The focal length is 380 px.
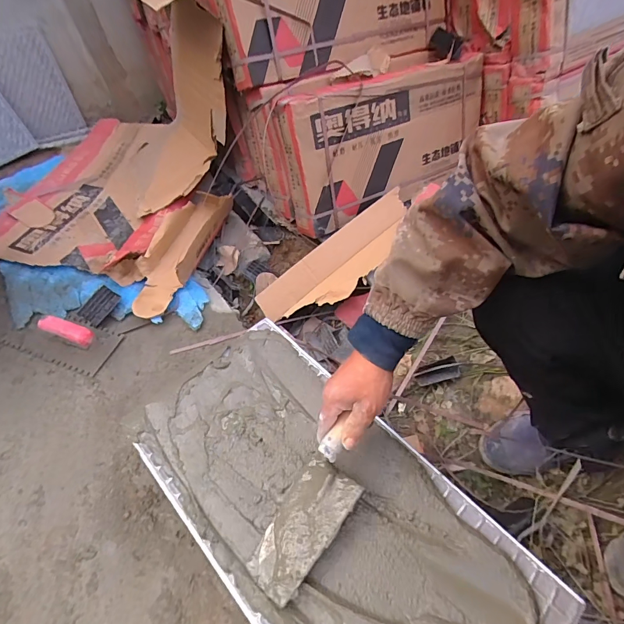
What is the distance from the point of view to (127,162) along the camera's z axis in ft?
3.707

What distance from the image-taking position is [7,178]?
3.640 ft

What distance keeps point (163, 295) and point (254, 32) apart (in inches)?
23.26

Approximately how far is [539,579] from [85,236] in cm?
112.0

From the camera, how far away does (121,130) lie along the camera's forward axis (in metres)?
1.188

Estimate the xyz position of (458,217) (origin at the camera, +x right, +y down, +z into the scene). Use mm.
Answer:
(142, -91, 366)

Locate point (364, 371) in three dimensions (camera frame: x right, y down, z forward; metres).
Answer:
(0.061, 0.070, 0.443)

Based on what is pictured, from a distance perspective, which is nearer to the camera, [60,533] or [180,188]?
[60,533]

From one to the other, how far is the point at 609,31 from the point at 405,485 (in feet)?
4.075

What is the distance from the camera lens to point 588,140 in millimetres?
269

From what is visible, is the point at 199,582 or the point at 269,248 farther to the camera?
the point at 269,248

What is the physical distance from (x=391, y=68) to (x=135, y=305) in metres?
0.845

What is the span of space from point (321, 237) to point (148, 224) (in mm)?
450

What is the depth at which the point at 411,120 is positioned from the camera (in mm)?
955

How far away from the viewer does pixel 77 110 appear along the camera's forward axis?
1.287 m

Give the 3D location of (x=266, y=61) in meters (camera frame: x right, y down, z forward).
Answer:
(-0.098, -0.540, 0.814)

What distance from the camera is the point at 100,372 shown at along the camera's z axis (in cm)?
76.9

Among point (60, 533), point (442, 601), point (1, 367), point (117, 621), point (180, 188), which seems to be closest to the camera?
point (442, 601)

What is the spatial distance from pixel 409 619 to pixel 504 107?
1.164 metres

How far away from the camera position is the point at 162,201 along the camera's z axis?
1002 mm

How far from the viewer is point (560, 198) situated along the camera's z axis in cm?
30.0

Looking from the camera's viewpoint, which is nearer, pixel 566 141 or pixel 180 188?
pixel 566 141

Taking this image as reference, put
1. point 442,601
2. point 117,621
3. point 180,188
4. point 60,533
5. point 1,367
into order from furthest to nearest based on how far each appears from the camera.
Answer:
point 180,188 > point 1,367 > point 60,533 > point 117,621 > point 442,601
